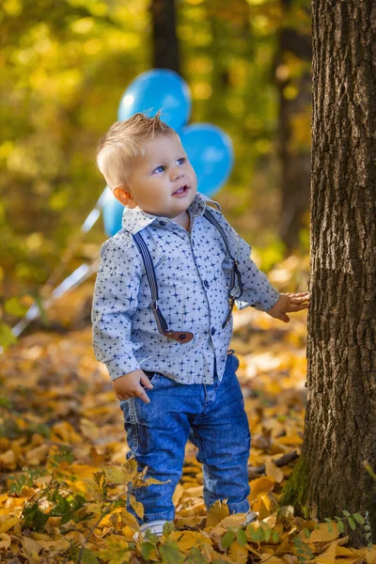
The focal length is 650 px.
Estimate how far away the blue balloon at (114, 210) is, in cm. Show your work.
Edges: (112, 193), (106, 235)
Real size ≈ 31.1 cm
Apparent size = √((112 − 106)² + (235 − 193)²) = 42 px
Depth = focal length × real size ÷ apparent size = 650 × 31.1 ÷ 42 = 481.3 cm
